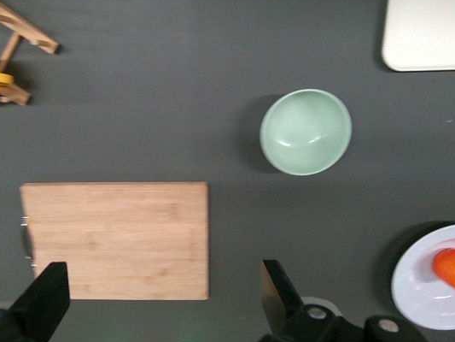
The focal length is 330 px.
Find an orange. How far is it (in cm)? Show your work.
Position in the image: (445, 262)
Edge pixels: (444, 250), (444, 280)
Size in pixels = 280 - 250 = 30 px
Physical size ≈ 5.2 cm
Distance from the camera = focal length * physical size / size in pixels = 330 * 5.2 / 30 = 57.2 cm
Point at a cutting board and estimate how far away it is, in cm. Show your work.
Position in the image: (131, 242)
Edge pixels: (31, 241), (207, 241)
Size in pixels = 207 - 31 = 176 px
Physical size ≈ 33.1 cm
Distance from the camera = focal length * physical size / size in pixels = 330 * 33.1 / 176 = 62.1 cm
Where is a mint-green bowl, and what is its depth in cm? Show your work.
Position in the image: (306, 126)
Edge pixels: (260, 132), (351, 132)
Size in pixels = 351 - 260 = 91 px
Physical size ≈ 13.6 cm
Distance from the camera = focal length * physical size / size in pixels = 330 * 13.6 / 91 = 49.3 cm
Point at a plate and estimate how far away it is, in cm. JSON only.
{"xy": [426, 300], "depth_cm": 61.6}
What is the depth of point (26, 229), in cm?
62.2
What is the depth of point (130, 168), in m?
0.585
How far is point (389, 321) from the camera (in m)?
0.097
